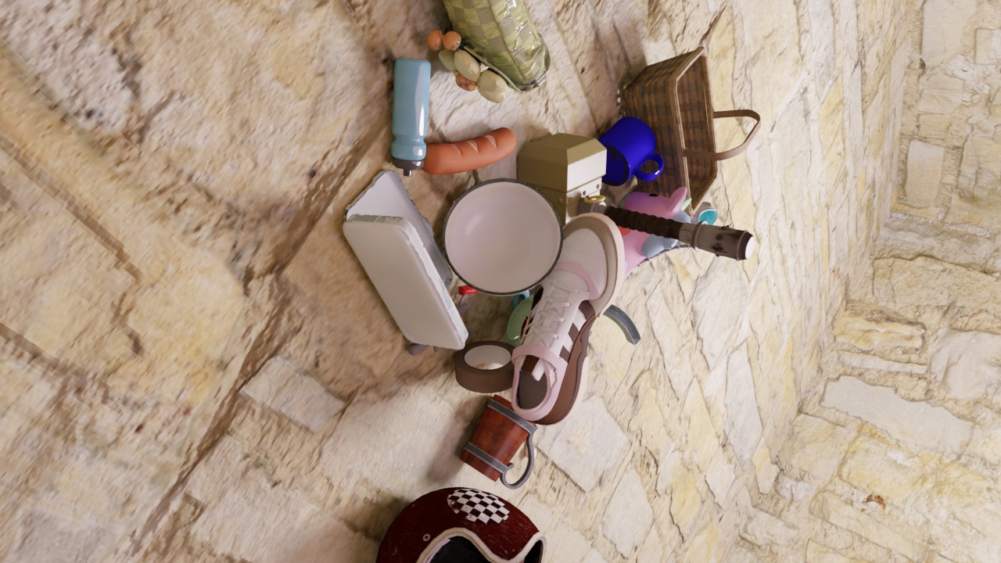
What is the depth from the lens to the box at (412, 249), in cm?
84.1
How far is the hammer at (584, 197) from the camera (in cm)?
98.3
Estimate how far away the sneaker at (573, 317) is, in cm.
93.2
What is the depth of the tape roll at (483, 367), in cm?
101.1
